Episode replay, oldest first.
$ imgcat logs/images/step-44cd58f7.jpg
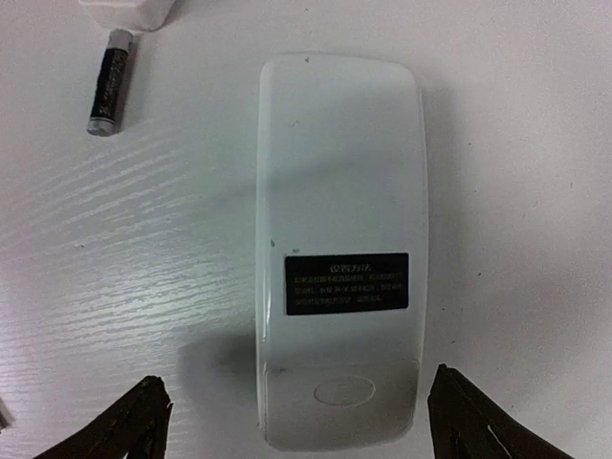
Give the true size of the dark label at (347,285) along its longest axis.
About 4 cm.

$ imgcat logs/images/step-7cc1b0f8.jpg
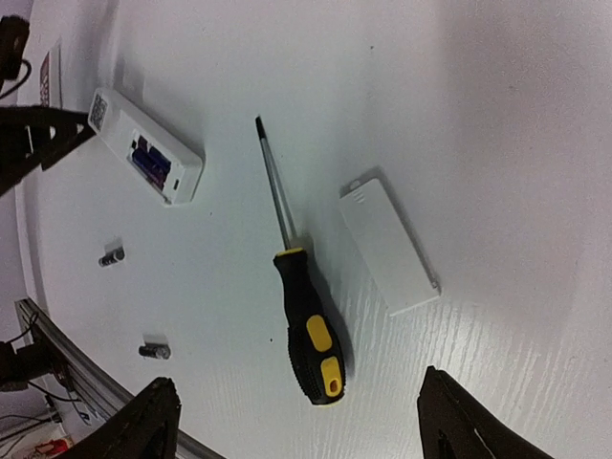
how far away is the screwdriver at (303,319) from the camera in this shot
About 16 cm.

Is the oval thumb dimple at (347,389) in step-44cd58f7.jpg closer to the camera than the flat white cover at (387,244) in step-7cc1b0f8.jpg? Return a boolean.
True

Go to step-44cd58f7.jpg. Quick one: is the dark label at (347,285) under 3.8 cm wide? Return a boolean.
True

